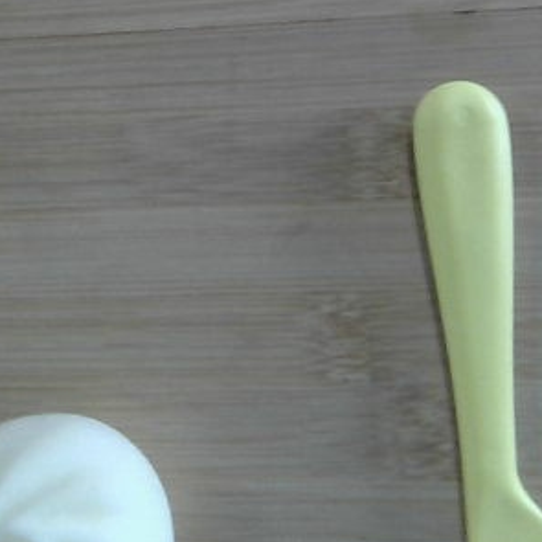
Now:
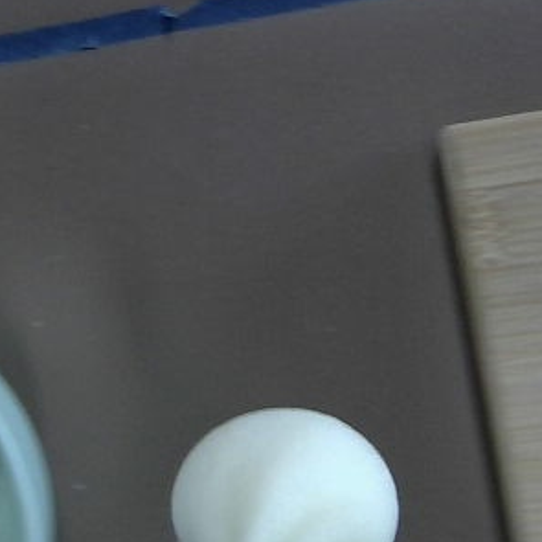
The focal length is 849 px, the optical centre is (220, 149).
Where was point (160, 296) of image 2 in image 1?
out of view
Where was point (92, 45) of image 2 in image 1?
out of view
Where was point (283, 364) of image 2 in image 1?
out of view
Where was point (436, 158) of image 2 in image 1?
out of view
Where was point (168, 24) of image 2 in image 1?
out of view
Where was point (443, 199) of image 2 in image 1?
out of view
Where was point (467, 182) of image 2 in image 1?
out of view
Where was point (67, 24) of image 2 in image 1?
out of view
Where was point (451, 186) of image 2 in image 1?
out of view
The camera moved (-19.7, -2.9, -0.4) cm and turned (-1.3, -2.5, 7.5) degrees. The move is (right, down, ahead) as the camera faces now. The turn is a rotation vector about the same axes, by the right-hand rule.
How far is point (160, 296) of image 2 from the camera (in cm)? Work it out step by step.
In image 1: out of view, so can't triangulate
Depth ≈ 27.1 cm
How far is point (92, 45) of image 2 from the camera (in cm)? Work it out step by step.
In image 1: out of view, so can't triangulate
Depth ≈ 27.8 cm
